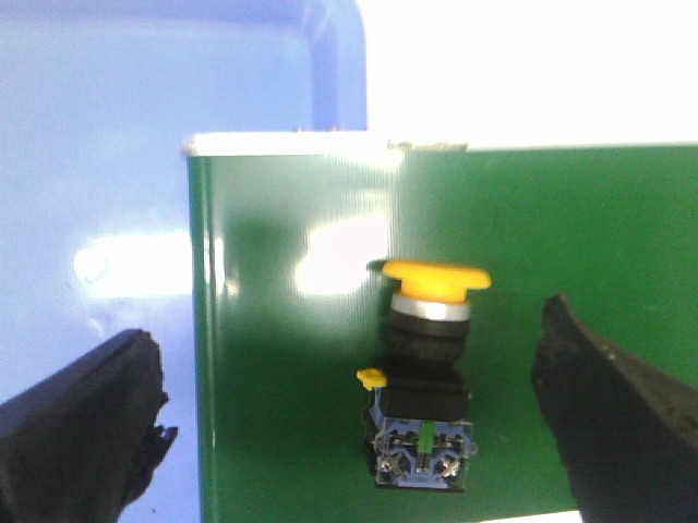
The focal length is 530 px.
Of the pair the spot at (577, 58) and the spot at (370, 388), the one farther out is the spot at (577, 58).
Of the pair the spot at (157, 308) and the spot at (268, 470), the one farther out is the spot at (157, 308).
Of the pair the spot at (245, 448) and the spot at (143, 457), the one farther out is the spot at (245, 448).
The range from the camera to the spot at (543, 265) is 8.8 in.
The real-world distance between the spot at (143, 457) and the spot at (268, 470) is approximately 4.9 in.
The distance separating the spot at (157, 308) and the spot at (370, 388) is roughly 4.9 in.
